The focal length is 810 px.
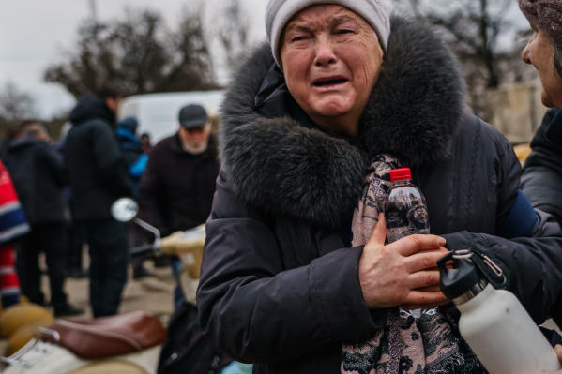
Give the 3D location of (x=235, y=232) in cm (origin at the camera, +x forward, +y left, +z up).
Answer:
(185, 11, -11)

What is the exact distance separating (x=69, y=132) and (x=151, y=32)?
32986 mm

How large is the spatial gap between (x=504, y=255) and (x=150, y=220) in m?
4.54

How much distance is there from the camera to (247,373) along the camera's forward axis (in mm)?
4710

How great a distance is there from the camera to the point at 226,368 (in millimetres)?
4700

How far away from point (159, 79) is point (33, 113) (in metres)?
10.1

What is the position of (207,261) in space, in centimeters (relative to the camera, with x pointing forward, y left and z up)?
(189, 17, -17)

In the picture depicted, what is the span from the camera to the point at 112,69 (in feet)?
129

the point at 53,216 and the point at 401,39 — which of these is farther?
the point at 53,216

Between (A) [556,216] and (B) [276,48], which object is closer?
(B) [276,48]

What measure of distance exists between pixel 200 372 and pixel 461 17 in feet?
52.6

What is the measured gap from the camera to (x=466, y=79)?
6.77 ft

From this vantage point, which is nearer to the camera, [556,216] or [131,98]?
[556,216]

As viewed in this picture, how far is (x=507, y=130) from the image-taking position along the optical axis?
1159cm

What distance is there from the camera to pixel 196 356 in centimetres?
461

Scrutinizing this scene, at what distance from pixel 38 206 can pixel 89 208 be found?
1692 mm

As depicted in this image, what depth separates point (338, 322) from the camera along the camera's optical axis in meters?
1.69

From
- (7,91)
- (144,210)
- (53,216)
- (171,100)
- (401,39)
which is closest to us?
(401,39)

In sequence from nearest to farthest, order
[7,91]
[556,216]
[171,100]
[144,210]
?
1. [556,216]
2. [144,210]
3. [171,100]
4. [7,91]

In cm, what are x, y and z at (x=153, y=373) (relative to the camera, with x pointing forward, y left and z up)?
(444, 70, -103)

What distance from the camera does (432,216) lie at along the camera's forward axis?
1.85 m

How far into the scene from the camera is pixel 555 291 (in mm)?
1872

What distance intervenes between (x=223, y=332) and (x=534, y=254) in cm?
73
